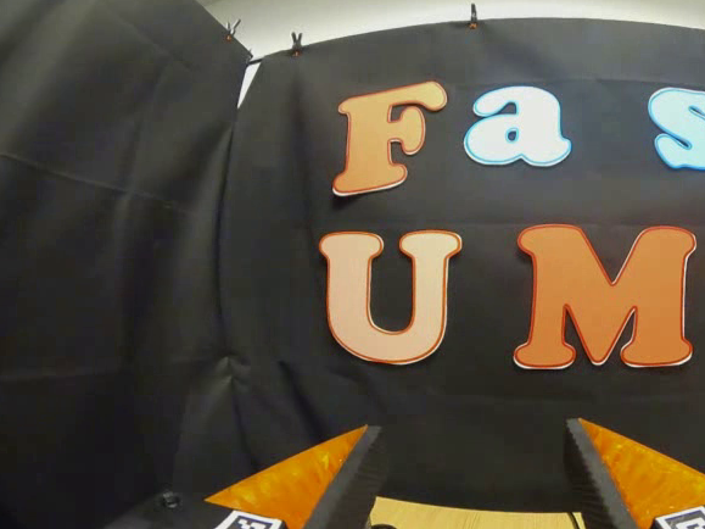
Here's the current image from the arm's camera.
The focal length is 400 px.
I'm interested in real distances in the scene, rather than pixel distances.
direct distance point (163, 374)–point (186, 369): 6.8 centimeters.
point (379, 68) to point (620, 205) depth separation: 34.5 centimeters.
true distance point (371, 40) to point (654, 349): 113.9 centimeters.
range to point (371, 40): 97.3 centimeters.
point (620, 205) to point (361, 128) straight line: 61.6 centimeters.
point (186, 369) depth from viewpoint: 79.6 centimeters.
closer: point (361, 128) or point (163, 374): Point (163, 374).
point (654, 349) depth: 50.9 centimeters.
